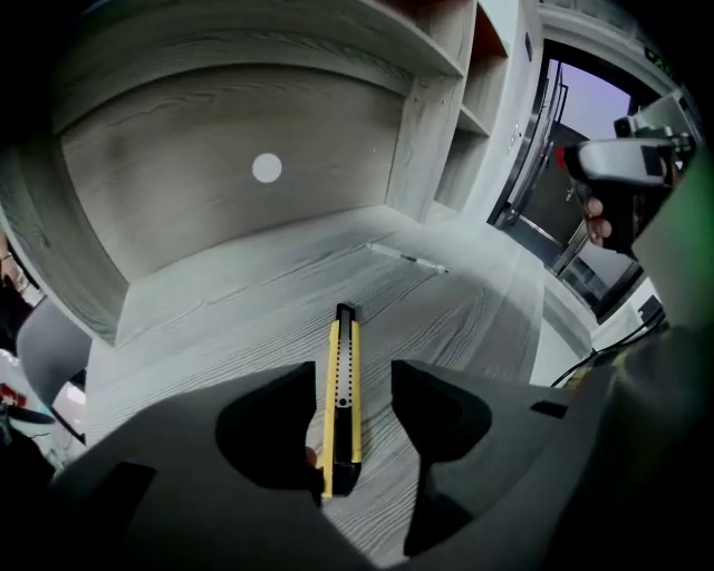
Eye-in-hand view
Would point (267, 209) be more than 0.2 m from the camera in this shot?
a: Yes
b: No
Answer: a
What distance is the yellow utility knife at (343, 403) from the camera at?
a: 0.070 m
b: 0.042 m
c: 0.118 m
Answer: c
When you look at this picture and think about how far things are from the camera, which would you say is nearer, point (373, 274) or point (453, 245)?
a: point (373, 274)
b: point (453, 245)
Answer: a
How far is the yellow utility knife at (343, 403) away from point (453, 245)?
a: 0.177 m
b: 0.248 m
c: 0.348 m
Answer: c
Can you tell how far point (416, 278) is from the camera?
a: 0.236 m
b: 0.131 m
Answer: a
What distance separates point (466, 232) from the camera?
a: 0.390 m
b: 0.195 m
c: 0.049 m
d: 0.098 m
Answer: a
